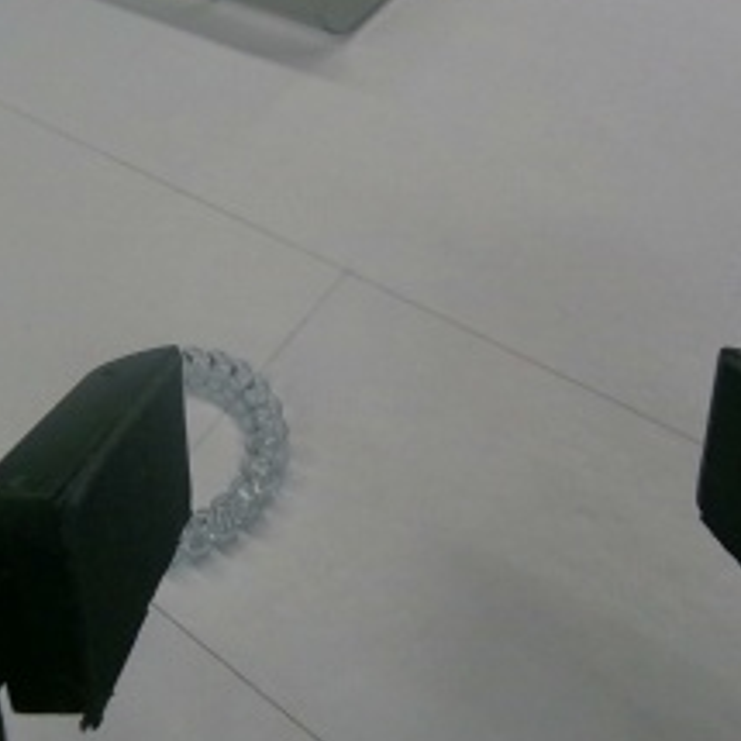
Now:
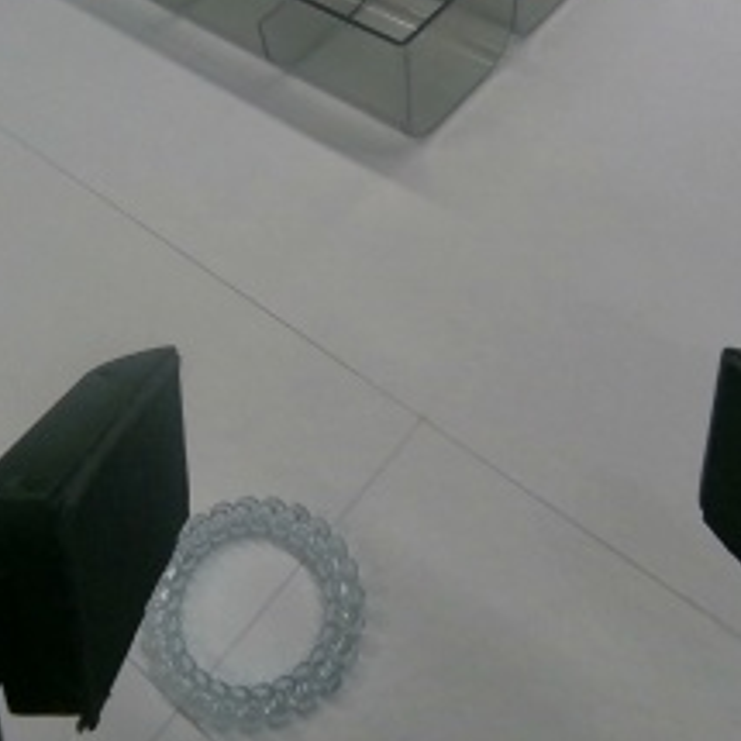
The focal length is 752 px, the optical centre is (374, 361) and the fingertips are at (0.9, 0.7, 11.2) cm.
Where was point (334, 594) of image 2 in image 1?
[258, 446]
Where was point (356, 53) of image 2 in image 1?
out of view
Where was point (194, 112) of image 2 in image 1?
[125, 39]
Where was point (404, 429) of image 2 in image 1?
[330, 282]
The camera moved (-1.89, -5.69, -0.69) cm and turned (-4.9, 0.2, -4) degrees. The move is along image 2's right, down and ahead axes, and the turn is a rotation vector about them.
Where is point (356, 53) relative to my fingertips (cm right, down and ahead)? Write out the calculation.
Same point in image 1: out of view, so can't triangulate
Depth ~ 22.9 cm
Right of the camera = (x - centre x) * depth / focal length = (356 - 374) * 22.9 / 752 = -0.5 cm
Down from the camera = (y - centre y) * depth / focal length = (53 - 361) * 22.9 / 752 = -9.4 cm
Offset = (right, down, depth) - fingertips = (-0.5, -9.4, 22.9) - (0.9, 0.7, 11.2) = (-1.4, -10.1, 11.7) cm
Would closing now pinch that exact spot? no
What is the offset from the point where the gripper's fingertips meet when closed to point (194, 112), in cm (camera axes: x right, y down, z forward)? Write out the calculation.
Same point in image 1: (125, 39)
Lens distortion: small
Without the rotation = (125, 39) rotated by (4.9, -0.2, 4) degrees = (138, -58)
Disparity in y = -58 - 112 = -170 px
Pixels from centre = -58 - 361 = -419 px
Depth = (focal length * move down - pixels from centre * move ahead) / disparity = (752 * (-5.69) - (-419) * (-0.69)) / (-170) = (-4278.88 - 289.11) / (-170) = -4567.99 / (-170) = 26.9 cm
Right of the camera = (x - centre x) * depth / focal length = (194 - 374) * 26.9 / 752 = -6.4 cm
Down from the camera = (y - centre y) * depth / focal length = (112 - 361) * 26.9 / 752 = -8.9 cm
Offset = (right, down, depth) - fingertips = (-6.4, -8.9, 26.9) - (0.9, 0.7, 11.2) = (-7.3, -9.6, 15.7) cm
Would closing now pinch that exact spot? no
